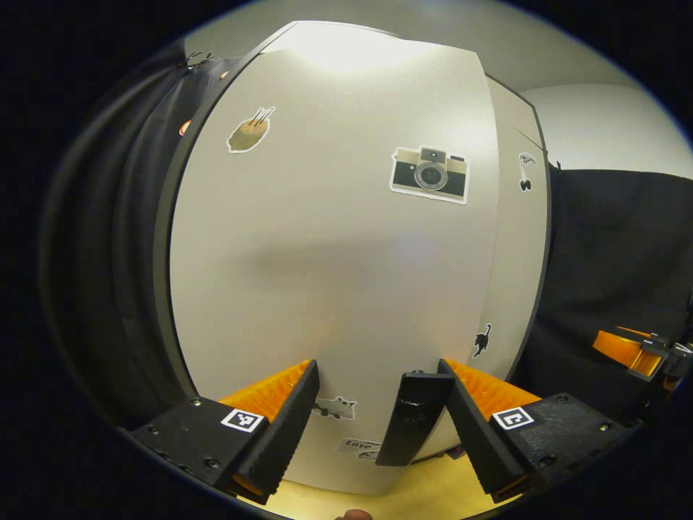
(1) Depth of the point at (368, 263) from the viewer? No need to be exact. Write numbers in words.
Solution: one hundred twenty-five millimetres
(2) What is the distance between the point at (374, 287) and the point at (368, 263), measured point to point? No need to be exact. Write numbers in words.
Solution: fifteen millimetres
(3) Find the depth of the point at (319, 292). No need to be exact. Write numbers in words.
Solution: one hundred twenty-eight millimetres
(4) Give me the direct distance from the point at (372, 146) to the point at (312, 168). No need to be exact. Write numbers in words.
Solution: thirty-eight millimetres
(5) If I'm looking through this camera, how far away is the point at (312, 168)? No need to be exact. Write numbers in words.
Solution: one hundred twenty-five millimetres
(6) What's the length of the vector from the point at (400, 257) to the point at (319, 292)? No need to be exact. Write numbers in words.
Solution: fifty millimetres
